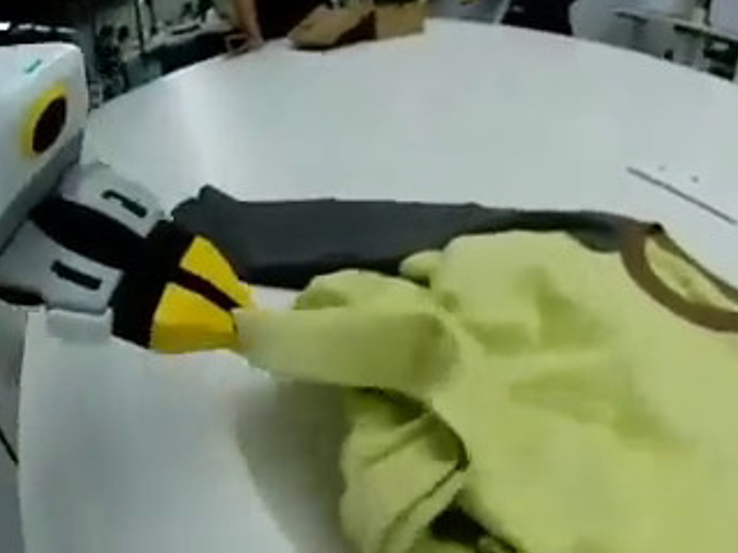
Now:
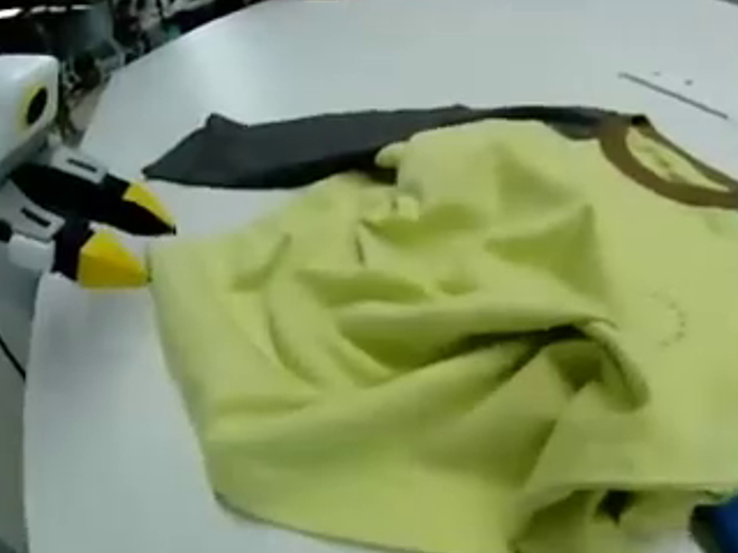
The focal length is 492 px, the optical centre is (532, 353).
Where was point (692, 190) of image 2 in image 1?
[714, 313]
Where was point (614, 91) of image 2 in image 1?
[622, 189]
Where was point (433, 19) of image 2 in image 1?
[427, 89]
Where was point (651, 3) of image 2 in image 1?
[640, 79]
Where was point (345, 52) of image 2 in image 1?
[339, 120]
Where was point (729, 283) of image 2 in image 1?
out of view
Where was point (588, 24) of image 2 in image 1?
[584, 104]
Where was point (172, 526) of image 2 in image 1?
out of view
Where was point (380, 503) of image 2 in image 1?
out of view
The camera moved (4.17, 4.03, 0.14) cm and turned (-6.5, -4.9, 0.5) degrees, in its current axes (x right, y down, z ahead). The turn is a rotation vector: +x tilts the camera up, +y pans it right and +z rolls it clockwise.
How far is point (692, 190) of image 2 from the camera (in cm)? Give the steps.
In image 1: (714, 313)
Lens distortion: too large to triangulate
Depth by eye ≈ 27.5 cm
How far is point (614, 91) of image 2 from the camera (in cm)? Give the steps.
In image 1: (622, 189)
Lens distortion: too large to triangulate
Depth by eye ≈ 39.0 cm
